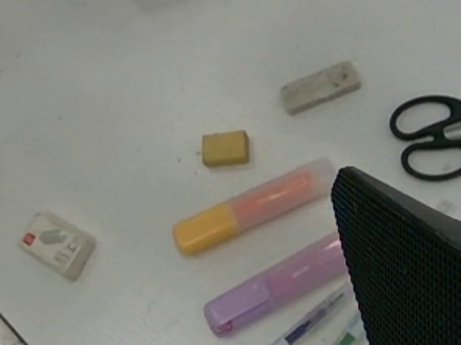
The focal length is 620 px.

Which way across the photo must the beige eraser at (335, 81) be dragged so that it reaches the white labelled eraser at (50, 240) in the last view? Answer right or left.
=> Left
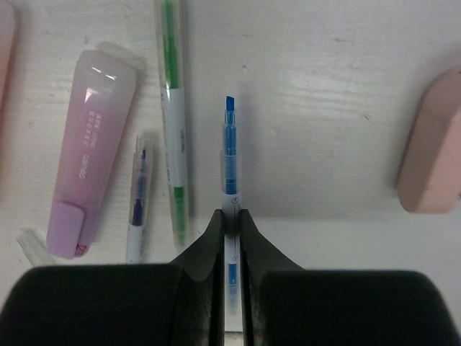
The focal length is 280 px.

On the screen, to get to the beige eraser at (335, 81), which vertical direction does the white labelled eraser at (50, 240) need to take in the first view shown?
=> Up
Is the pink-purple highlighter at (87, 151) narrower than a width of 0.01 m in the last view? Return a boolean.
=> False
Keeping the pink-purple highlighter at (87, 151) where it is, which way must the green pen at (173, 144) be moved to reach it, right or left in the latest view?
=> Left
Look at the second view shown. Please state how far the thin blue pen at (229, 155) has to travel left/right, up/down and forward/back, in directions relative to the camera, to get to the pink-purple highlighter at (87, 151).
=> 0.064 m left / 0.001 m up / 0.003 m back
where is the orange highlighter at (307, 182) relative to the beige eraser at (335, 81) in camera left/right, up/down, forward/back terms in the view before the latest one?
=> 0.026 m left / 0.068 m down / 0.025 m back
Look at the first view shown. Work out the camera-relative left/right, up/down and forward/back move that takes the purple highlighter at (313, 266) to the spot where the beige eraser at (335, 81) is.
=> 0.028 m right / 0.117 m up / 0.052 m forward
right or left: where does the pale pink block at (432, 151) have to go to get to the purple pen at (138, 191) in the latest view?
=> Left
